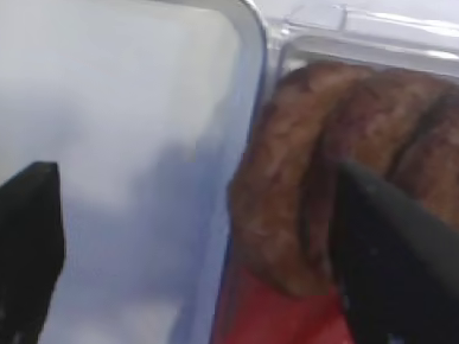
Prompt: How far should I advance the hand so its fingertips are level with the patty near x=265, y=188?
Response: 5.9 centimeters ahead.

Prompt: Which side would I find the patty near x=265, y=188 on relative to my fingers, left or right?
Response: Right, no doubt.

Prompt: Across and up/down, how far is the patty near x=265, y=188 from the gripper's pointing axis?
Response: It's 2.2 centimeters to the right and 3.1 centimeters down in the gripper's frame.

